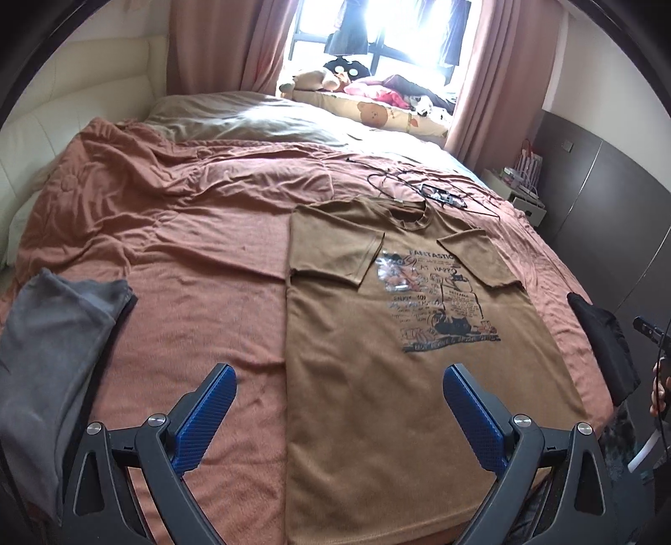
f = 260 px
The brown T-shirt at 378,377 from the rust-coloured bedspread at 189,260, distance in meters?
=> Approx. 0.353m.
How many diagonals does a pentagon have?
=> A pentagon has five diagonals.
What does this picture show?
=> It shows a gripper's view of a bedroom, with a brown T-shirt laid out on a bed.
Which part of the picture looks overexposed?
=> The window at the back.
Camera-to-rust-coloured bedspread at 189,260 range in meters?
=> Approx. 0.390m.
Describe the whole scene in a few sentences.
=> A brown T-shirt with a dark printed design lies spread out on a bed with a pinkish cover, with a grey garment to its left and some black cables beyond it. Two gripper jaws with blue pads reach in from the bottom of the view. Behind the bed, soft toys and clothes are piled by a bright window with pink curtains.
